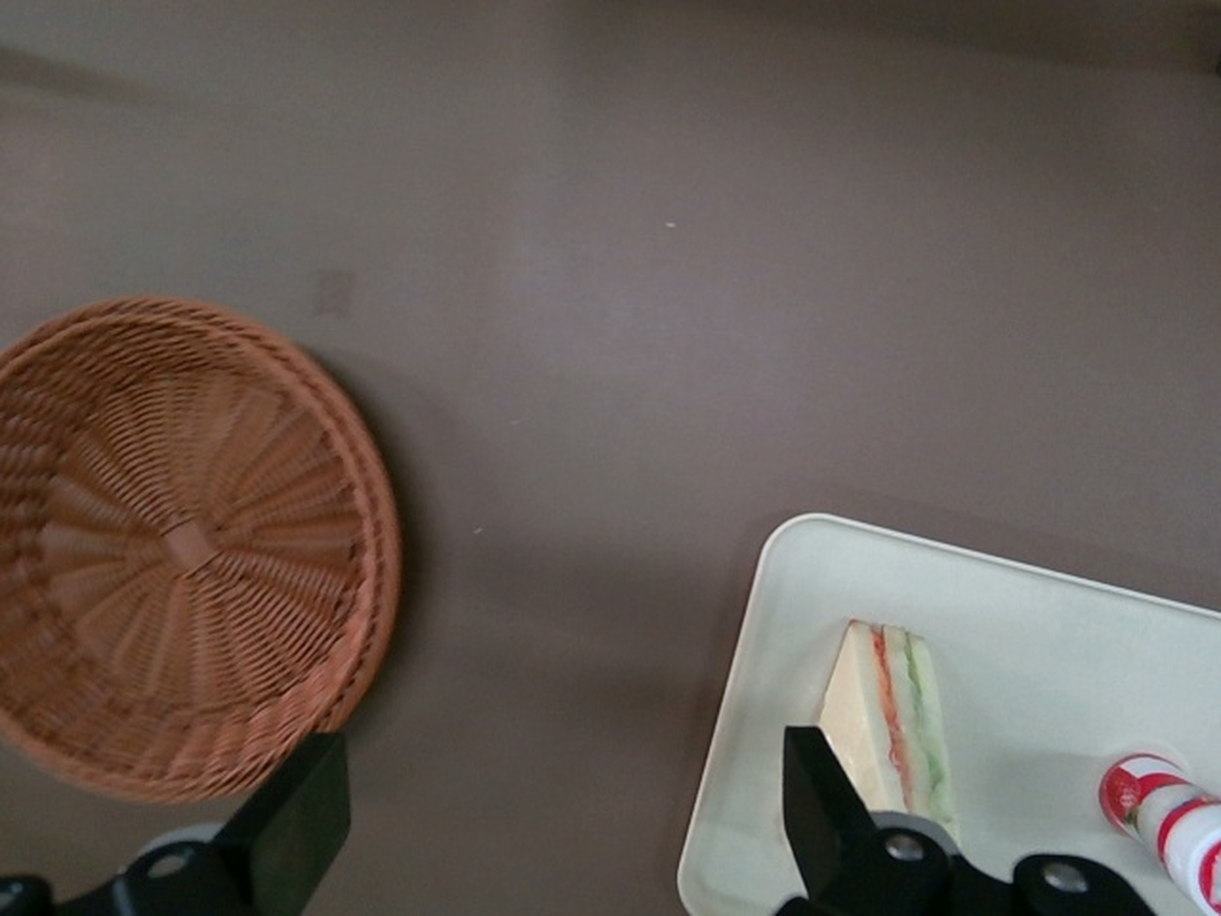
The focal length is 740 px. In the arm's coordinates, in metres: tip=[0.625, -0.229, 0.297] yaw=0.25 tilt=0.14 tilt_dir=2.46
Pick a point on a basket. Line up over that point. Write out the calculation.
Basket: pixel (182, 544)
Where the gripper would land: (635, 529)
Error right in the picture ≈ -0.287 m
Error up in the picture ≈ -0.008 m
Picture right, in the arm's axes = (cos(yaw), sin(yaw)) = (cos(0.25), sin(0.25)) = (0.969, 0.247)
Picture up, in the arm's axes = (-sin(yaw), cos(yaw)) = (-0.247, 0.969)
Move = error right × picture right + error up × picture up = -0.287 × (0.969, 0.247) + (-0.008) × (-0.247, 0.969) = (-0.276, -0.079) m
Goal = tip + move = (0.625, -0.229) + (-0.276, -0.079) = (0.349, -0.308) m
Distance to move = √((-0.276)² + (-0.079)²) = 0.287 m
Already lined up (within 0.02 m)? 0.287 ≥ 0.02, so no
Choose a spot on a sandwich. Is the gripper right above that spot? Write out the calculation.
Sandwich: pixel (889, 737)
Where the gripper would land: (635, 529)
Error right in the picture ≈ 0.136 m
Error up in the picture ≈ -0.102 m
Picture right, in the arm's axes = (cos(yaw), sin(yaw)) = (cos(0.25), sin(0.25)) = (0.969, 0.247)
Picture up, in the arm's axes = (-sin(yaw), cos(yaw)) = (-0.247, 0.969)
Move = error right × picture right + error up × picture up = 0.136 × (0.969, 0.247) + (-0.102) × (-0.247, 0.969) = (0.157, -0.065) m
Goal = tip + move = (0.625, -0.229) + (0.157, -0.065) = (0.782, -0.294) m
Distance to move = √(0.157² + (-0.065)²) = 0.170 m
Lined up (within 0.02 m)? 0.170 ≥ 0.02, so no
